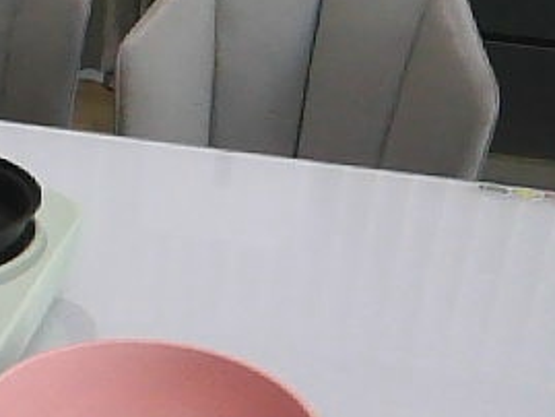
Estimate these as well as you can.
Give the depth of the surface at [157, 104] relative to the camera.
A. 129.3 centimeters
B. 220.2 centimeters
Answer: A
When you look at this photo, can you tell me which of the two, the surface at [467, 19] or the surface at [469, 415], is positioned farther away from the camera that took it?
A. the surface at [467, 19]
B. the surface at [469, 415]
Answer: A
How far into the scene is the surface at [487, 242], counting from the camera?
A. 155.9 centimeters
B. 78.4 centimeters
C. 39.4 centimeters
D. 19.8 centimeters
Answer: B
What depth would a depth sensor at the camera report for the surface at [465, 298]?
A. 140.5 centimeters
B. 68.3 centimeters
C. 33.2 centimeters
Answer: B
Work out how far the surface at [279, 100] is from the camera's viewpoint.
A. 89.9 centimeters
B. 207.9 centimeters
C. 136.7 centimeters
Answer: C
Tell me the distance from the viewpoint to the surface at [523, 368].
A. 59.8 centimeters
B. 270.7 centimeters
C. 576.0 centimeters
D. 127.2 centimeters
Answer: A
